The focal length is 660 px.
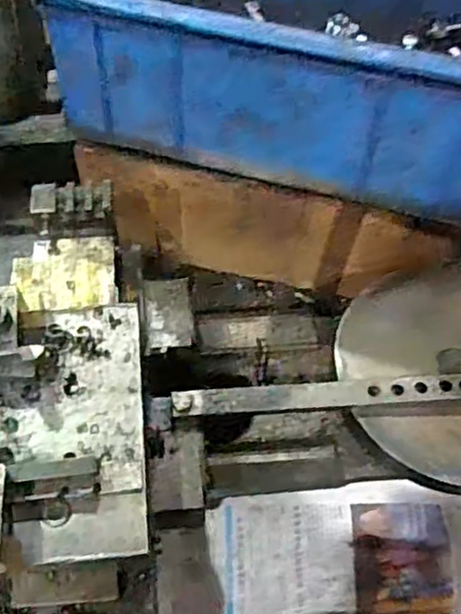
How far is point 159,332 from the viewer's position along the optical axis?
535mm

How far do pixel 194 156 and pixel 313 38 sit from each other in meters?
0.162

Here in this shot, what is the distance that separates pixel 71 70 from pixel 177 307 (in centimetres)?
21.1

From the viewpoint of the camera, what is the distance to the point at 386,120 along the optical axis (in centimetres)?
49.2

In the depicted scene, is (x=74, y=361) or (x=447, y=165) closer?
(x=74, y=361)

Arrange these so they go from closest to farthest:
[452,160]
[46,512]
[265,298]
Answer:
1. [46,512]
2. [452,160]
3. [265,298]

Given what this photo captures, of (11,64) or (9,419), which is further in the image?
(11,64)

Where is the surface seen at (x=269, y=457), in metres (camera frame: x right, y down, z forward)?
(0.029, 0.114, 0.499)

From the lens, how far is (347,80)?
1.545 feet

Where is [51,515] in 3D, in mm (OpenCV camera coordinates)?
(-111, 130, 401)

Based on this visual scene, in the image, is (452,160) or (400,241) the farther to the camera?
(400,241)

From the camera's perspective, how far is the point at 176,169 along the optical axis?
1.987ft

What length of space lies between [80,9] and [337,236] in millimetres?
299

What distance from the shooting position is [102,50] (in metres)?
0.514

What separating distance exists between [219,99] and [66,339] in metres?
0.222

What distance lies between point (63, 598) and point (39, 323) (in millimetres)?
184

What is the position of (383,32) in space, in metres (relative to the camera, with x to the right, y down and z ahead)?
(0.158, -0.286, 0.703)

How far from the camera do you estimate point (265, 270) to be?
28.39 inches

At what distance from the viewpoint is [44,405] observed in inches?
17.21

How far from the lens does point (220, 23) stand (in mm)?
456

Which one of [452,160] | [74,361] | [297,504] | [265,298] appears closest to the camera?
[74,361]

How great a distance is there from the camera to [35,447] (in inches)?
16.63

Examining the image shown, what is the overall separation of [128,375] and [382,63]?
27.2cm
